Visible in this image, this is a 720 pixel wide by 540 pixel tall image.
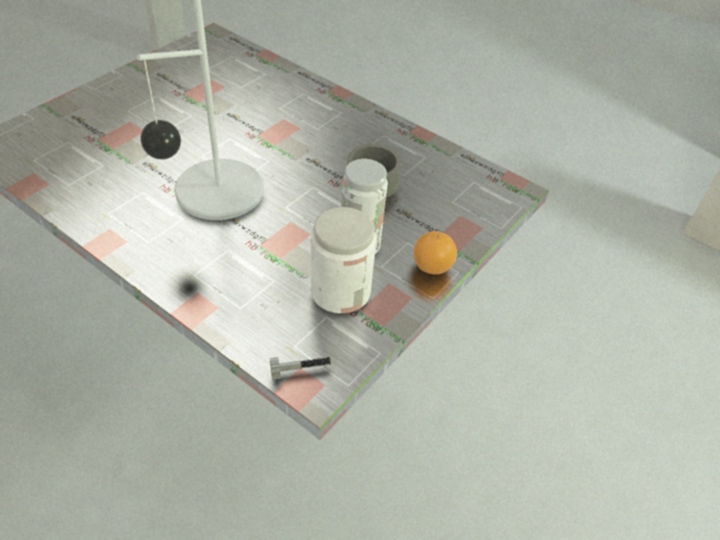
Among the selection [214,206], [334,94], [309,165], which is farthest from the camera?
[334,94]

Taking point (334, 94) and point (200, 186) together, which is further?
point (334, 94)

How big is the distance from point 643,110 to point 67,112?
2.02 metres

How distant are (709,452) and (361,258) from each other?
111.6 cm

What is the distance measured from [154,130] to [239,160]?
10.77 inches

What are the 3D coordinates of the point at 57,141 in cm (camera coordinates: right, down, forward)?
(-54.4, -23.0, 122.4)

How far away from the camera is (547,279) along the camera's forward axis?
1897 mm

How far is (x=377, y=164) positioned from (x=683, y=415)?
1.10m

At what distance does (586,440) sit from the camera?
61.56 inches

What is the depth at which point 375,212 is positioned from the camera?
1.00 m

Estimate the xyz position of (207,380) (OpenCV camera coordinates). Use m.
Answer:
(-0.361, 0.261, 1.613)

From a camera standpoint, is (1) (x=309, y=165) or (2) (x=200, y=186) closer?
(2) (x=200, y=186)

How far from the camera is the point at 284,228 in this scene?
111.0cm

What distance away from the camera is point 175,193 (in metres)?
1.13

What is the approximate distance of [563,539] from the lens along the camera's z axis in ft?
4.61

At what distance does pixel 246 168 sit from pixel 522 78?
1.72 meters

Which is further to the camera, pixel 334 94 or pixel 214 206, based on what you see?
pixel 334 94

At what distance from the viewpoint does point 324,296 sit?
38.27 inches

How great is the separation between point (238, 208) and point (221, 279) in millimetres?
144

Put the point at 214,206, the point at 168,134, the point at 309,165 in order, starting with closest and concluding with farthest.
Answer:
the point at 168,134 < the point at 214,206 < the point at 309,165

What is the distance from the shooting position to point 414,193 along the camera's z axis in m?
1.19

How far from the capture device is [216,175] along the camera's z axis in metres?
1.13

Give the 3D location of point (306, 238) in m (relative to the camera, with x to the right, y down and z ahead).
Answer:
(-0.086, -0.050, 1.096)
